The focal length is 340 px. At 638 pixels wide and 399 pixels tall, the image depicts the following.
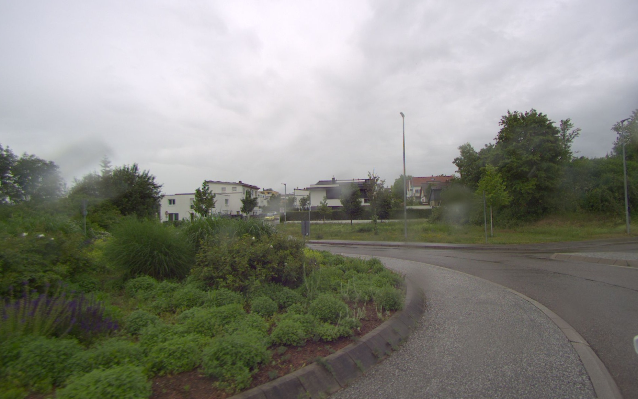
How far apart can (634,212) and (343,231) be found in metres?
24.4

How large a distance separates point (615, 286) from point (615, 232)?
21.7m

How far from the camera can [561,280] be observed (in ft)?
26.2

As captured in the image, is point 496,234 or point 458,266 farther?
point 496,234

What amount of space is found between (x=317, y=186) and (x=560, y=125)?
38.7 metres

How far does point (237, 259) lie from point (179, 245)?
5.90 ft

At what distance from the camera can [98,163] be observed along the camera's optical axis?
36.2 m

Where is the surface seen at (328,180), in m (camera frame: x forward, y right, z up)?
(68.52, 1.93, 3.63)

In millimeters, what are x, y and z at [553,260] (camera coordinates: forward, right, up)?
(11613, 8147, -2040)

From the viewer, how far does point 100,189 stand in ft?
115

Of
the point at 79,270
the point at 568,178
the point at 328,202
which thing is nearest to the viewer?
the point at 79,270

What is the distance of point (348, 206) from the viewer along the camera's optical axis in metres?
45.5

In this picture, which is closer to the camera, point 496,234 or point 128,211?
point 496,234

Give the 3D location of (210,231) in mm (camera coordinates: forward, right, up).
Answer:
(6846, -2197, -629)

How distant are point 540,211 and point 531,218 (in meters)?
1.09

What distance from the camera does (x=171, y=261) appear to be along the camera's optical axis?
6356 mm

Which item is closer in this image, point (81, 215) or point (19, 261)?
point (19, 261)

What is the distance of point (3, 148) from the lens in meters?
34.0

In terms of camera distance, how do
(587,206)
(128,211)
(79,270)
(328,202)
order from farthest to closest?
1. (328,202)
2. (128,211)
3. (587,206)
4. (79,270)

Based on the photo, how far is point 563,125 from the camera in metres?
36.1

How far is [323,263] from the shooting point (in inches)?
364

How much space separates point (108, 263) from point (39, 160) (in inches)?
1542

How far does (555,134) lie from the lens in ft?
99.2
